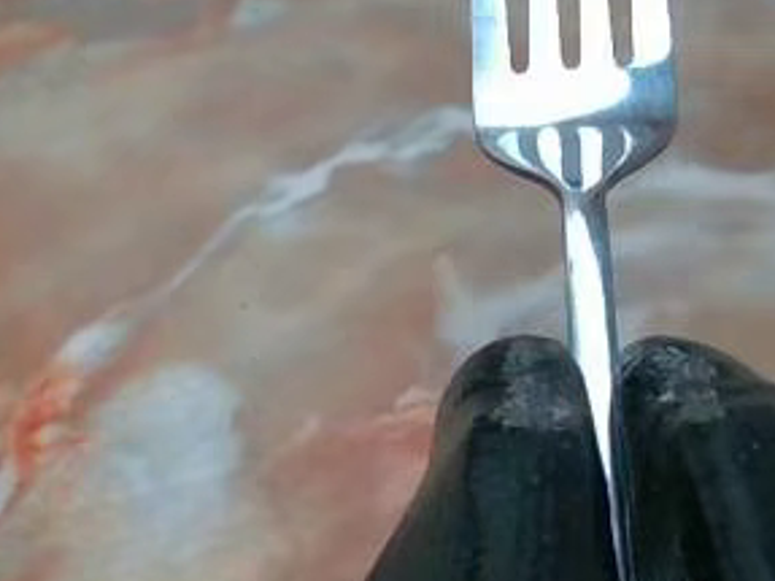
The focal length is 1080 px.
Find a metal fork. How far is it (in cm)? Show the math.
Position in the image: (576, 128)
Edges: (490, 156), (668, 142)
Size in the image = √((668 − 490)² + (156 − 142)²) = 179 px
Actual size ≈ 2.0 cm
Distance = focal length × actual size ÷ size in the image = 1080 × 2.0 ÷ 179 = 12.1 cm
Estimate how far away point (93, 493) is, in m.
0.19
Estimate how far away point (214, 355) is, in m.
0.21
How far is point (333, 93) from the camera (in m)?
0.28
